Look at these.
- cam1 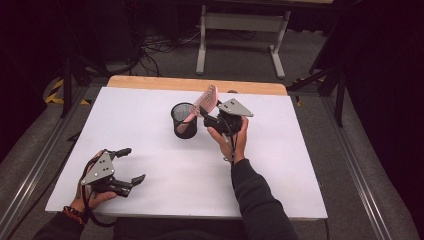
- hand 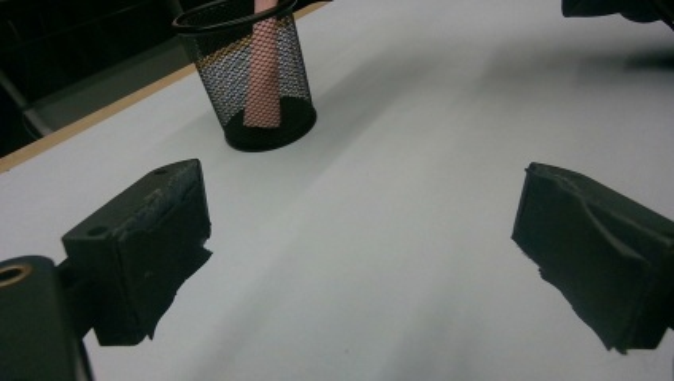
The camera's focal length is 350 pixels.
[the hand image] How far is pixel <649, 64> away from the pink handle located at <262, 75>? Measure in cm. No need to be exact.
33

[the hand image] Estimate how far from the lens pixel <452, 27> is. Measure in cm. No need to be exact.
44

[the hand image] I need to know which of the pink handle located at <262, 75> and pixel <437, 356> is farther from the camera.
pink handle located at <262, 75>

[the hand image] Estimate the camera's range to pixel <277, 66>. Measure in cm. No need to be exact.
25

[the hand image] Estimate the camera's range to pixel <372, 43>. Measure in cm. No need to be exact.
44

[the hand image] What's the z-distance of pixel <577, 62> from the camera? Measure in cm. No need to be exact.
32

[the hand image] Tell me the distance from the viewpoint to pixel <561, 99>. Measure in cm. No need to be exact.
28

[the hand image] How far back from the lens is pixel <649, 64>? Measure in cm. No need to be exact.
30

